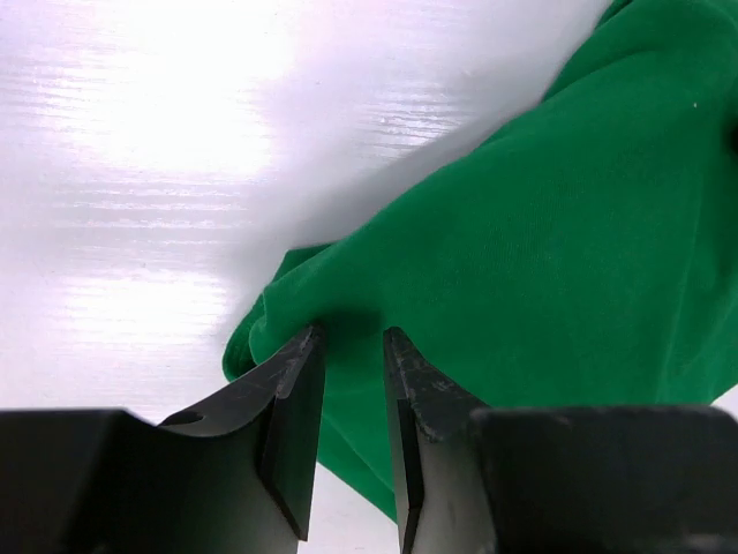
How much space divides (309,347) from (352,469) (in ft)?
0.319

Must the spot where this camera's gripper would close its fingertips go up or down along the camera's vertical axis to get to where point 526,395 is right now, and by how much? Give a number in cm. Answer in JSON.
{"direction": "down", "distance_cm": 2.9}

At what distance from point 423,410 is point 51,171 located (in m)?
0.170

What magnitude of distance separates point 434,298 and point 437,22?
0.349ft

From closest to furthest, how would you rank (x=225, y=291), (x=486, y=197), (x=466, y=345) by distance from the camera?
(x=486, y=197) < (x=466, y=345) < (x=225, y=291)

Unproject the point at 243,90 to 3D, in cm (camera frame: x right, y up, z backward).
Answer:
(-4.8, 7.3, -16.9)

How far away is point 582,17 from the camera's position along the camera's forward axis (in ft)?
0.588

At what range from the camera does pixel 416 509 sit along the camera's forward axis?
0.209 feet

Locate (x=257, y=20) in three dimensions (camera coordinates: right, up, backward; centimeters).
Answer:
(-4.2, 9.6, -16.2)

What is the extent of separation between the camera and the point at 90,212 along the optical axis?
174mm

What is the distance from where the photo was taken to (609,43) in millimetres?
158

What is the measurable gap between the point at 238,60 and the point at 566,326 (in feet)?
0.522

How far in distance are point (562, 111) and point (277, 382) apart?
5.13 inches

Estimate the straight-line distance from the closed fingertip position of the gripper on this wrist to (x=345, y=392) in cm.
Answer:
3.0

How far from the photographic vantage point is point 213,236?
184 millimetres

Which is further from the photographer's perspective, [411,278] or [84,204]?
[84,204]

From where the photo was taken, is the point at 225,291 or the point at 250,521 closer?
the point at 250,521

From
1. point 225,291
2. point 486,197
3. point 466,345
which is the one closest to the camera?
point 486,197

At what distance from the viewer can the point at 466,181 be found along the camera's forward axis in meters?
0.148

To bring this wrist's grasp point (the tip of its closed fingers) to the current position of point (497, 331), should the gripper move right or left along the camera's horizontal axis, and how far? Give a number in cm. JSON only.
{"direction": "right", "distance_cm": 5.3}

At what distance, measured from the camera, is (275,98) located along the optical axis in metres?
0.172

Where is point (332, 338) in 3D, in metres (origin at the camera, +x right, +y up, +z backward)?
(-0.014, -0.019, -0.156)

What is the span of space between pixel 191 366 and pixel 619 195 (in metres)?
0.185

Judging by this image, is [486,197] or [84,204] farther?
[84,204]

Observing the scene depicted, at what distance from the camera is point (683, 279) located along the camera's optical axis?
174mm

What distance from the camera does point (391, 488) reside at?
0.194 meters

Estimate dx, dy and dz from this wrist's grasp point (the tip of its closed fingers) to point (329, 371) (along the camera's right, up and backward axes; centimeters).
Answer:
(-1.0, -1.5, -1.2)
